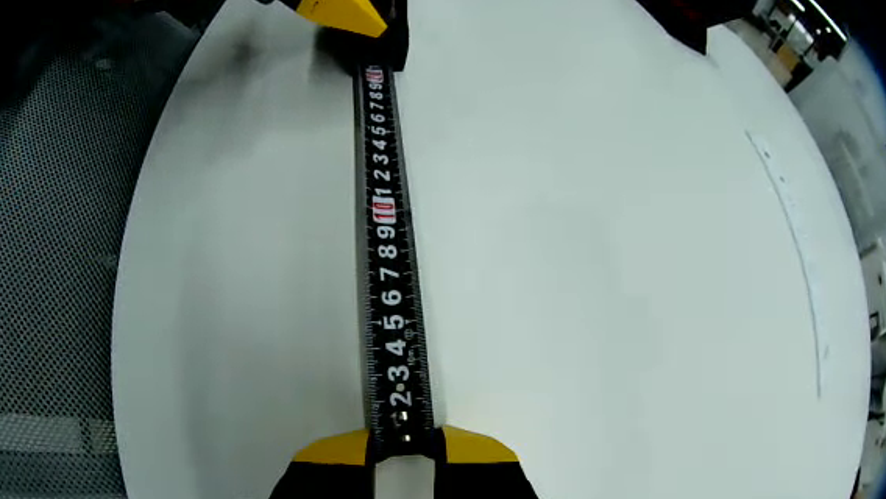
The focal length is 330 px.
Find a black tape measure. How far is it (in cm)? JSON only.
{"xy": [400, 410], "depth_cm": 10.8}
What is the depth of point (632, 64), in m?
0.18
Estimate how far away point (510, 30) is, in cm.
19.3
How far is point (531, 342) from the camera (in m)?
0.13
